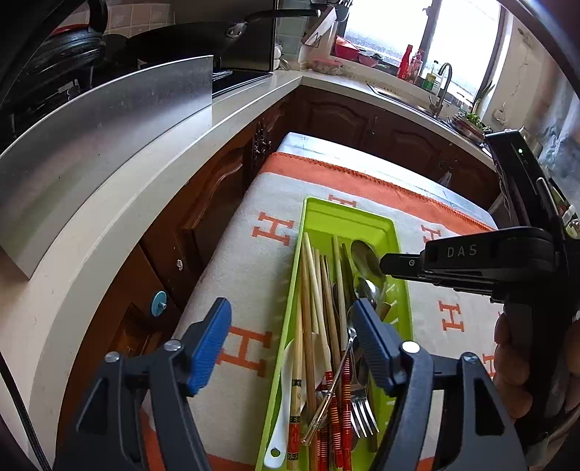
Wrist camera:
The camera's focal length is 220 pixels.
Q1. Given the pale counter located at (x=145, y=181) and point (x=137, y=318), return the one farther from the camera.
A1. Between the pale counter located at (x=145, y=181) and point (x=137, y=318), the object deeper in the scene is point (x=137, y=318).

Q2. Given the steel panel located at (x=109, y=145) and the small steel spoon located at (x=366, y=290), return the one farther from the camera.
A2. Between the steel panel located at (x=109, y=145) and the small steel spoon located at (x=366, y=290), the object deeper in the scene is the small steel spoon.

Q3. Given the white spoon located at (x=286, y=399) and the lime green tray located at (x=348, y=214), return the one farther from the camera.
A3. Between the white spoon located at (x=286, y=399) and the lime green tray located at (x=348, y=214), the object deeper in the scene is the lime green tray.

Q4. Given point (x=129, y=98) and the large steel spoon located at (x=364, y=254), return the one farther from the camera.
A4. Between point (x=129, y=98) and the large steel spoon located at (x=364, y=254), the object deeper in the scene is the large steel spoon located at (x=364, y=254).

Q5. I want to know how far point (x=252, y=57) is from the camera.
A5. The estimated depth of point (x=252, y=57) from the camera is 565 millimeters.

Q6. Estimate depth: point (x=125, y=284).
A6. The distance between the lens and point (x=125, y=284) is 179 millimeters.

